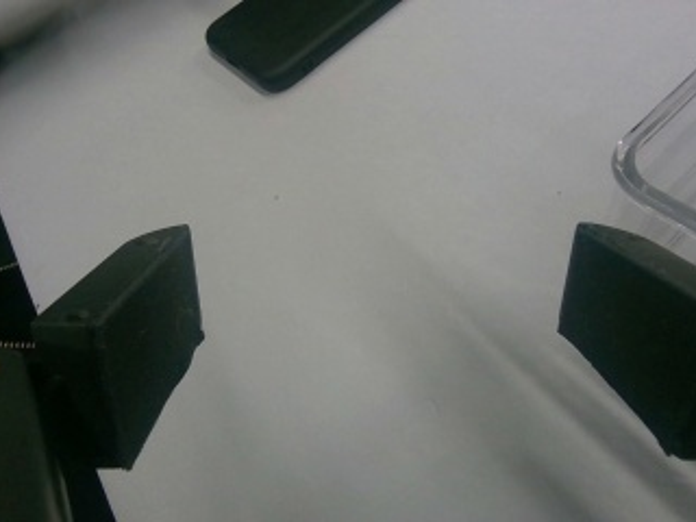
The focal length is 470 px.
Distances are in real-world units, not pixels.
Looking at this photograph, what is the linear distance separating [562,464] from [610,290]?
64 mm

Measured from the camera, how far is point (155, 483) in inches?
6.15

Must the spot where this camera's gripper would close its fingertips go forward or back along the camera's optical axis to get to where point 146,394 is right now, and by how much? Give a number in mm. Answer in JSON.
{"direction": "back", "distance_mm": 35}

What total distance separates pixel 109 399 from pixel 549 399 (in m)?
0.12

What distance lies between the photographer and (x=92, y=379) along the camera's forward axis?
0.07m

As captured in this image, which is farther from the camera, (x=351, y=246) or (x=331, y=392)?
(x=351, y=246)

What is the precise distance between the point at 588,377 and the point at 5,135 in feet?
1.13

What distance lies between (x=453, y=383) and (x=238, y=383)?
2.91 inches

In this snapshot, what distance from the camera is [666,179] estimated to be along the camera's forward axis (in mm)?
158

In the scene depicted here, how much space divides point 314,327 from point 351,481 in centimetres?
5.2

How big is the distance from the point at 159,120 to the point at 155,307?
0.21m

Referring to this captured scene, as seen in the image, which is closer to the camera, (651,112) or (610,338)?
(610,338)

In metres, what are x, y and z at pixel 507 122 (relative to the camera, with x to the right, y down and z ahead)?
(0.064, -0.055, 0.189)

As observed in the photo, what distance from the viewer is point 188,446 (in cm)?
15.9

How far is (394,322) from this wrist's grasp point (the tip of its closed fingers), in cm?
5.1

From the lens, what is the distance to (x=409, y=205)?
183mm

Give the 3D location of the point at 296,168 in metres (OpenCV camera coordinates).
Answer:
(-0.023, -0.041, 0.209)

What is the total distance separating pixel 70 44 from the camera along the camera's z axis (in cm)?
32.9

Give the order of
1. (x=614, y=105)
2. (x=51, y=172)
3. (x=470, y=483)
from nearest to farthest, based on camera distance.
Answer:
1. (x=470, y=483)
2. (x=614, y=105)
3. (x=51, y=172)

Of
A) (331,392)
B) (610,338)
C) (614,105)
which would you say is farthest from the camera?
(614,105)

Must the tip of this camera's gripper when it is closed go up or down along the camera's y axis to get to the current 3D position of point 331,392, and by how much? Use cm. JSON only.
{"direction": "down", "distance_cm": 3.7}

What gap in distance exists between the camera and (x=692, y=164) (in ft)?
0.52

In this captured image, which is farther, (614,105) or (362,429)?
(614,105)

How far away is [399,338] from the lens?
0.516ft

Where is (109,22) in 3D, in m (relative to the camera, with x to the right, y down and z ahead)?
(-0.167, -0.167, 0.328)

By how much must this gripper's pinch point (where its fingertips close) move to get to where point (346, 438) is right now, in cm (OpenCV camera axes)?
(-0.9, 4.8, 3.4)

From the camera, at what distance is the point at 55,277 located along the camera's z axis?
8.59 inches
